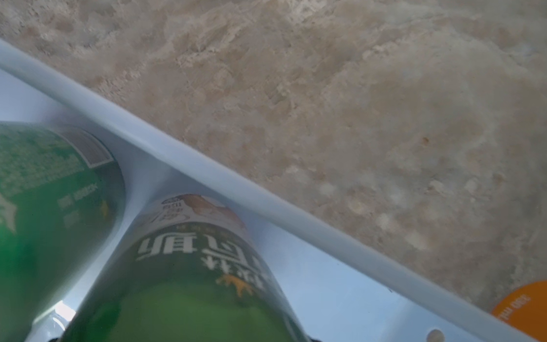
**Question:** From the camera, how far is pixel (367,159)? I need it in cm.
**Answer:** Close to 17.9 centimeters.

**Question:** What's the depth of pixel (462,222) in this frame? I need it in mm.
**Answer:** The camera is 192 millimeters from pixel (462,222).

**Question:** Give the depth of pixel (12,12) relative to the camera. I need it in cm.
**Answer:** Estimated at 13.4 centimeters.

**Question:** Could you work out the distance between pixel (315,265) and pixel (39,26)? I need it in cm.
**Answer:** Estimated: 17.9 centimeters.

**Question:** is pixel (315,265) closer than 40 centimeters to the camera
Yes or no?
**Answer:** Yes

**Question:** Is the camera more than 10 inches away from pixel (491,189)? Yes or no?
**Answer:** No

